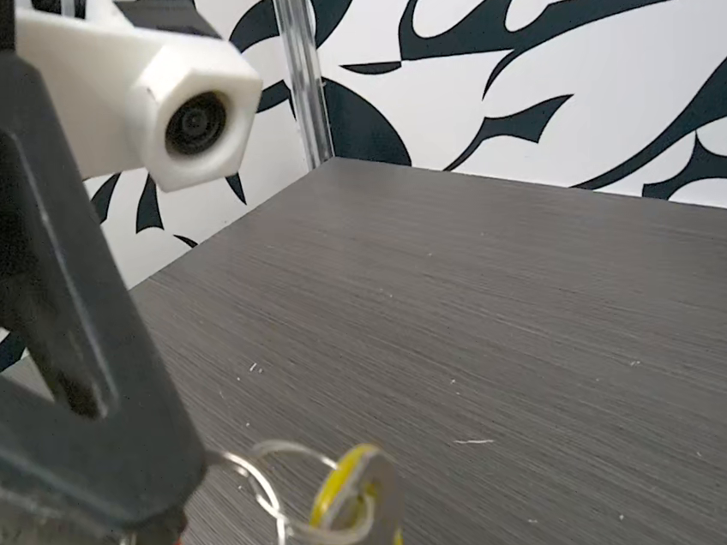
**Question:** The surface at (482, 59): more than 100 cm from the lens or not?
**Answer:** No

**Question:** The surface at (486, 495): more than 90 cm from the lens or not?
**Answer:** No

**Question:** The surface at (588, 165): more than 97 cm from the lens or not?
**Answer:** No

**Question:** The surface at (717, 65): more than 30 cm from the lens or not?
**Answer:** Yes

**Question:** The surface at (148, 160): more than 7 cm from the lens or not?
**Answer:** Yes

